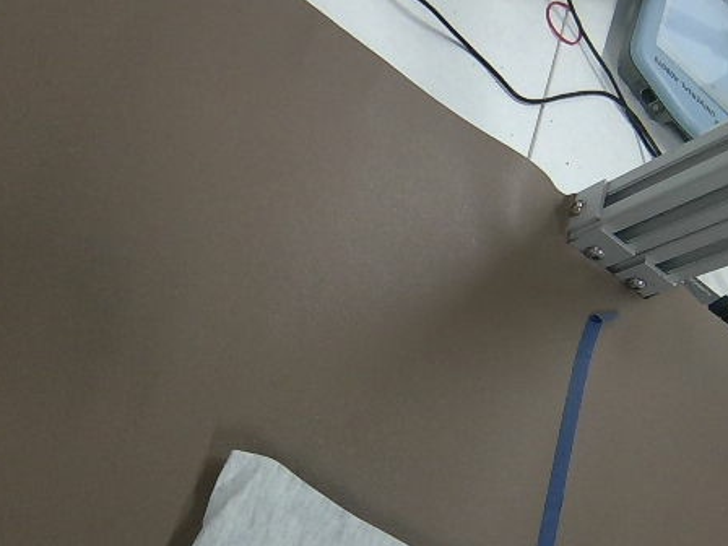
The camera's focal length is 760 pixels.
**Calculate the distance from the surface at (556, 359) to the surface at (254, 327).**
I get 165 mm.

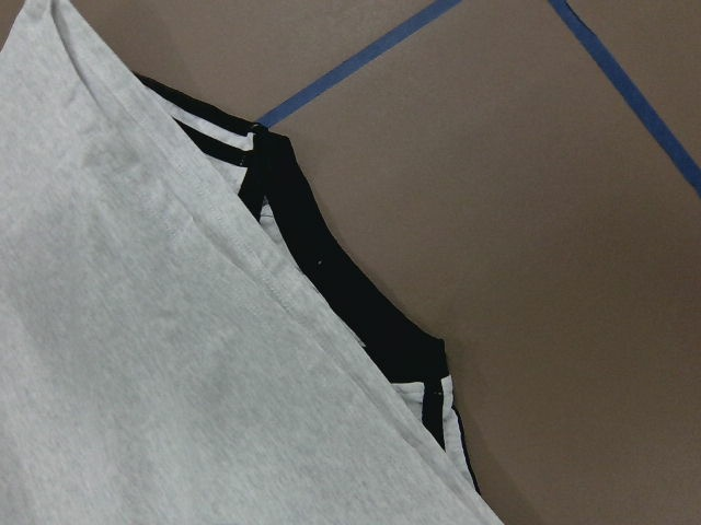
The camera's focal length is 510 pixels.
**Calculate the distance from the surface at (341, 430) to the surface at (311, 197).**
I get 143 mm.

